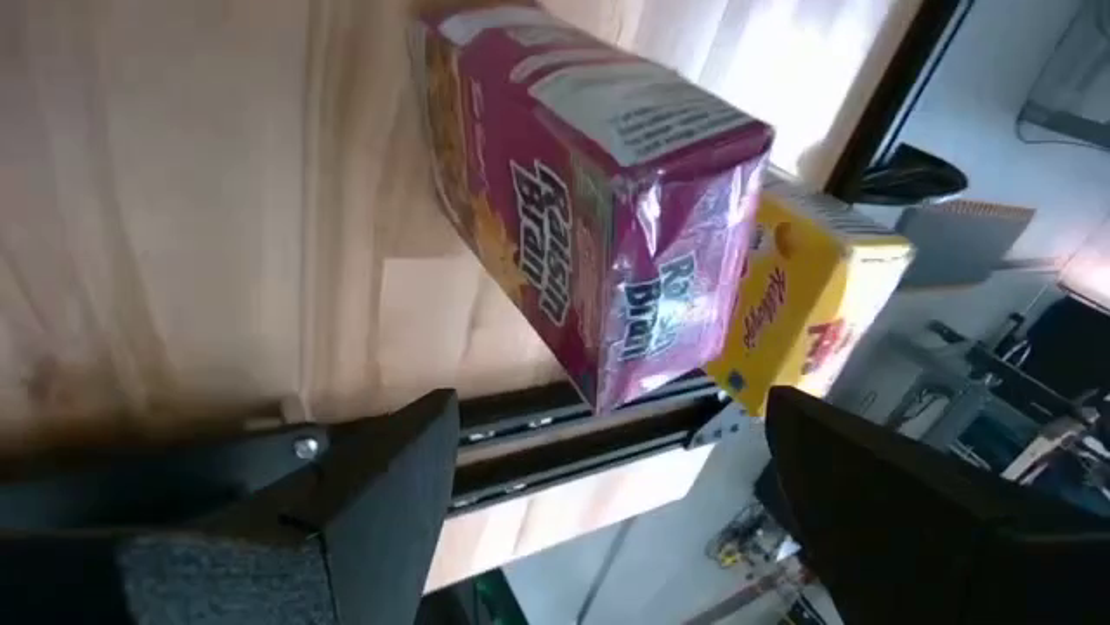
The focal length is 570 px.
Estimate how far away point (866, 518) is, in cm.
7.7
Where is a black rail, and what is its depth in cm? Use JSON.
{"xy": [573, 441], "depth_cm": 36.5}
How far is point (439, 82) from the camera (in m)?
0.171
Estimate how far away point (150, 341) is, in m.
0.199
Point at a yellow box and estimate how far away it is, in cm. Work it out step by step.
Pixel: (807, 313)
Endpoints: (754, 415), (846, 205)
Size in pixels = √((846 - 754)² + (415 - 205)²) = 229 px
Actual size ≈ 8.0 cm
Distance = focal length · actual size / size in pixels = 570 · 8.0 / 229 = 19.9 cm
